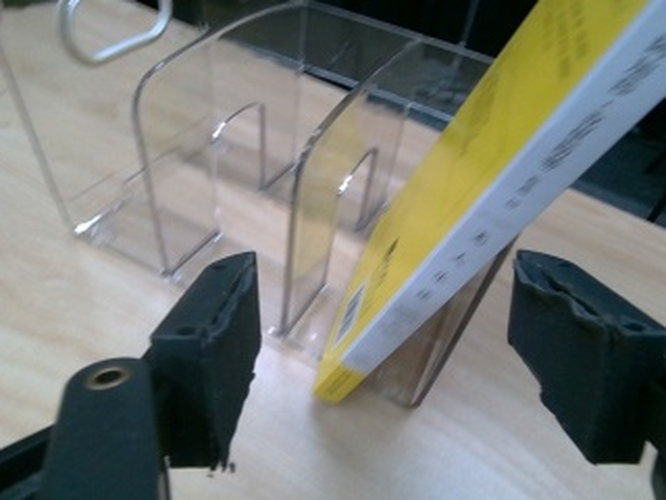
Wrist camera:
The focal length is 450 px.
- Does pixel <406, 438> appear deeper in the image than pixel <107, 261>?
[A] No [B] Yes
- A
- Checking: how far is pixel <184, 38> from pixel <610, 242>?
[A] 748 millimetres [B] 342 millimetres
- B
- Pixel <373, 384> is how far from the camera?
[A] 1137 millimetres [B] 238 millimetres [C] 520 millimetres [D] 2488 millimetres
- B
